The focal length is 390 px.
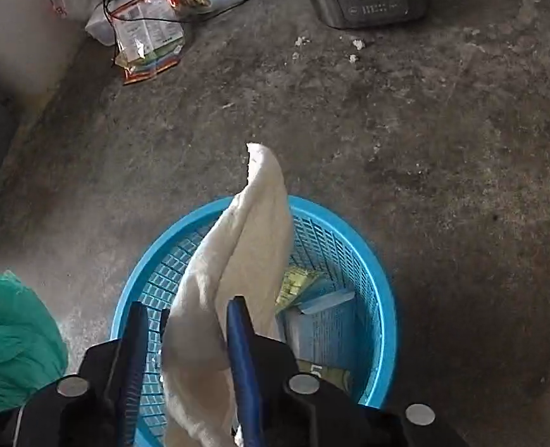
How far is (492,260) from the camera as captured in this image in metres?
0.438

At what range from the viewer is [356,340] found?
398 mm

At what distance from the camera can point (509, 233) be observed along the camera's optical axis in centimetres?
44.2

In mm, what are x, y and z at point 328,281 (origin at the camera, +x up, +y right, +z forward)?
(-60, 57, 403)

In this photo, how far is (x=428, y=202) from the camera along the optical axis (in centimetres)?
49.8

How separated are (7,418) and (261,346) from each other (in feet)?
0.212

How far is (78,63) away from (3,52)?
24.4cm

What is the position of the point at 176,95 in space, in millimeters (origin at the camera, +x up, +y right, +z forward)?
(270, -199, 769)

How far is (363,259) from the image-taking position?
28.1cm

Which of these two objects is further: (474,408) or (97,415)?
(474,408)

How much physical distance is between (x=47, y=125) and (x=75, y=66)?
0.222 m

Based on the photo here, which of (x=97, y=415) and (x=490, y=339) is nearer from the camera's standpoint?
(x=97, y=415)

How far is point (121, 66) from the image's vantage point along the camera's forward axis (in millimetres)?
879

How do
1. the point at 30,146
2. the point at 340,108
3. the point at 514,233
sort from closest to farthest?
the point at 514,233
the point at 340,108
the point at 30,146

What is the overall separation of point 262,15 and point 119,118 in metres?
0.400

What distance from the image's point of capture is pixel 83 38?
3.500 feet

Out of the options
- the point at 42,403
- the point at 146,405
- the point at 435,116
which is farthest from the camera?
the point at 435,116

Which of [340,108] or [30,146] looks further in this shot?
[30,146]

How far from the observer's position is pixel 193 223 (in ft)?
1.133

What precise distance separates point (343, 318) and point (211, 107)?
50.0 centimetres

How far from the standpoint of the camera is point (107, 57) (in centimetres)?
96.0

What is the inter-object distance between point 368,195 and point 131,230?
41.2 cm

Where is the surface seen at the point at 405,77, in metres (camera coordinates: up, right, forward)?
(0.231, 0.223, 0.584)
